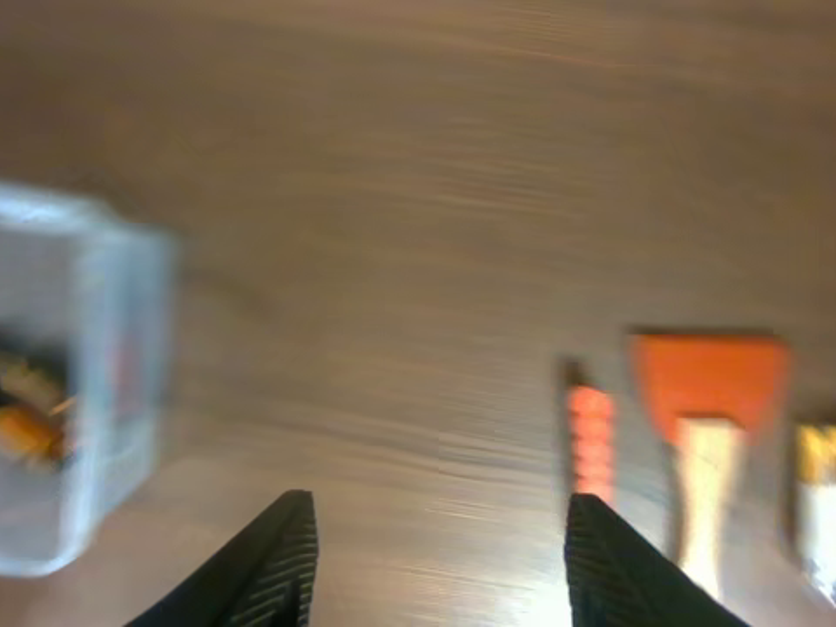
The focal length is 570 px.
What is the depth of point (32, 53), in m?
0.355
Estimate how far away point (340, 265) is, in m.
0.365
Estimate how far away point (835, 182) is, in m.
0.360
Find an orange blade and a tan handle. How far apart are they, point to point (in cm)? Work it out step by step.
Orange blade: at (711, 375), depth ≈ 36.2 cm
Tan handle: at (711, 438), depth ≈ 35.5 cm
Gap across the image ≈ 3.9 cm
Depth gap = 36.2 - 35.5 = 0.7 cm
Total distance = √(gap across the image² + depth gap²) = √(3.9² + 0.7²) = 4.0 cm
